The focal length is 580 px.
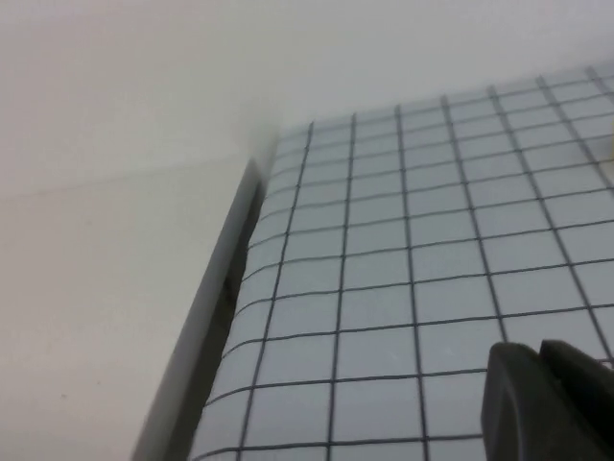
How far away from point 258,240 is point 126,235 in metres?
0.195

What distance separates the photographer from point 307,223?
49.4 cm

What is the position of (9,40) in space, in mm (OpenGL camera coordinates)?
(-340, 222, -666)

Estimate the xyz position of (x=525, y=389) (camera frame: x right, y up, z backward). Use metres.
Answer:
(0.033, -0.023, -0.090)

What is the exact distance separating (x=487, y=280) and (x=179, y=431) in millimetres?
234

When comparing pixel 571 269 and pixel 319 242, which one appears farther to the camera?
pixel 319 242

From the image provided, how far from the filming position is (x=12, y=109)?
2.347 feet

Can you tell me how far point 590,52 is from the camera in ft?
2.038

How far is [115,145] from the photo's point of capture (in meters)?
0.730

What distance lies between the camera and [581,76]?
611 millimetres

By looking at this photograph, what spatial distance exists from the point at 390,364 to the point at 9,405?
281 millimetres

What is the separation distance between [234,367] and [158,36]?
43.1 cm

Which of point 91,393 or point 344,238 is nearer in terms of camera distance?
point 91,393

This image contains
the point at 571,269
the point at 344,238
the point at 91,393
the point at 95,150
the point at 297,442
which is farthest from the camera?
the point at 95,150

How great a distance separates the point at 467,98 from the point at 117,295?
41.4 cm

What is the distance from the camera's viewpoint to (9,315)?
1.745 ft

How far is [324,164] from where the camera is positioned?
1.922ft

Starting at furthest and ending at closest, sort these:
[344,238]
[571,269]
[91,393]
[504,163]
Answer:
[504,163] > [344,238] > [91,393] > [571,269]

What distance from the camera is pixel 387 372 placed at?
331mm

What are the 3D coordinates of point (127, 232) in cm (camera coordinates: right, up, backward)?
(-19.4, 0.5, -62.1)

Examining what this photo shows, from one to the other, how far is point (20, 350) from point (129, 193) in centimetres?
27.3

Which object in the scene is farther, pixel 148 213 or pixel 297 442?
pixel 148 213

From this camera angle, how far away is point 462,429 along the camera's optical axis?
28.9 cm
